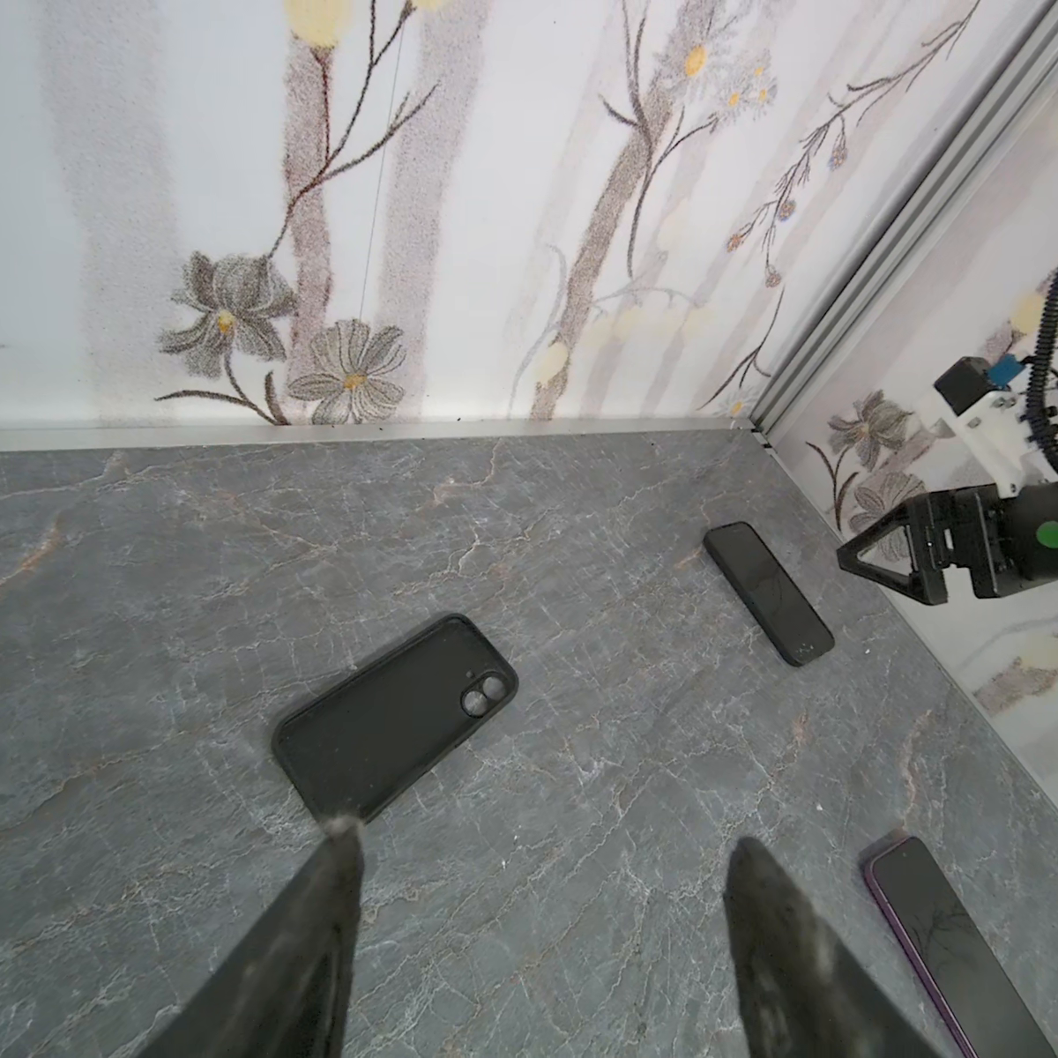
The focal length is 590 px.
**Let me know the depth of the dark phone case @ (369, 736).**
36.2 cm.

**I'm curious how long the dark phone case @ (369, 736) is.**
15.2 cm.

**Check whether the width of the dark phone case @ (369, 736) is under 3 cm.**
No.

